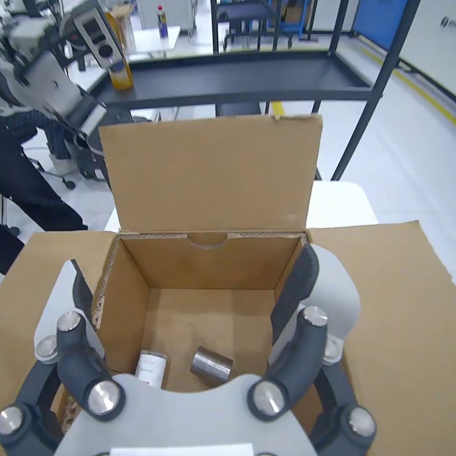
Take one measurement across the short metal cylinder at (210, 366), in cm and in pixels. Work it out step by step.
Physical span ≈ 4.1 cm
Endpoints: (203, 383), (217, 353)
Span in pixels = √((217 - 203)² + (383 - 353)²) = 33 px
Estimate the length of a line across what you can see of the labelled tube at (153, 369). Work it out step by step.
Physical span ≈ 3.8 cm
Endpoints: (137, 365), (165, 372)
Span in pixels = √((165 - 137)² + (372 - 365)²) = 29 px
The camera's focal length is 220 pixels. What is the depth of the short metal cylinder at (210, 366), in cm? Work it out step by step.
Depth = focal length × physical span / span in pixels = 220 × 4.1 / 33 = 27.3 cm
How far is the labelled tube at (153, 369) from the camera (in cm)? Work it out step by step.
Depth = focal length × physical span / span in pixels = 220 × 3.8 / 29 = 28.8 cm
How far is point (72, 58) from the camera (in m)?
0.247
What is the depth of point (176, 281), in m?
0.358
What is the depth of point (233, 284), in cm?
35.5
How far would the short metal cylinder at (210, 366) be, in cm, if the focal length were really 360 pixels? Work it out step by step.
Depth = focal length × physical span / span in pixels = 360 × 4.1 / 33 = 44.7 cm
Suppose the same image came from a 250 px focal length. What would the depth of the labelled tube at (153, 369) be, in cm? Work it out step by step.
Depth = focal length × physical span / span in pixels = 250 × 3.8 / 29 = 32.8 cm
